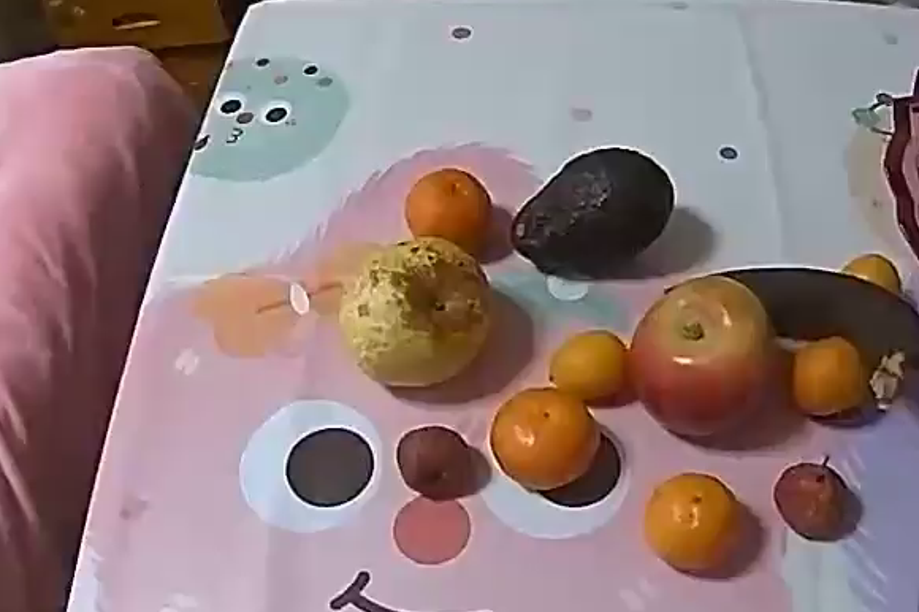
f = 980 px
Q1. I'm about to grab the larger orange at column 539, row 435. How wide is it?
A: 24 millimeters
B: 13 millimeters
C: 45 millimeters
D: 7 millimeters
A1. C

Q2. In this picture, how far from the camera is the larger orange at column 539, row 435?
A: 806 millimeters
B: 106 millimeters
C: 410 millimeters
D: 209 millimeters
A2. C

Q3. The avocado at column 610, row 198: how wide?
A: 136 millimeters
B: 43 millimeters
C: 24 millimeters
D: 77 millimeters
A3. D

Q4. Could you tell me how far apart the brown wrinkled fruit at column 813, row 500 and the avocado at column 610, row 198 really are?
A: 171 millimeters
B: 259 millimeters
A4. A

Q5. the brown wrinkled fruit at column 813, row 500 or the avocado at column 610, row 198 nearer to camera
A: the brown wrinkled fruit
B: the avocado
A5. A

